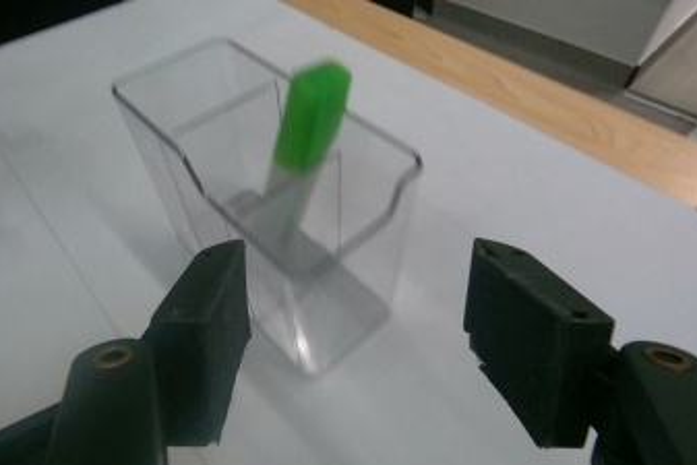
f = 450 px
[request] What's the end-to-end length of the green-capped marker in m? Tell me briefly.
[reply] The length of the green-capped marker is about 0.042 m.
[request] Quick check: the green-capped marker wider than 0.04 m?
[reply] No.
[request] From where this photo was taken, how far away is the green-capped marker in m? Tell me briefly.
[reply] The distance from the camera to the green-capped marker is 0.157 m.
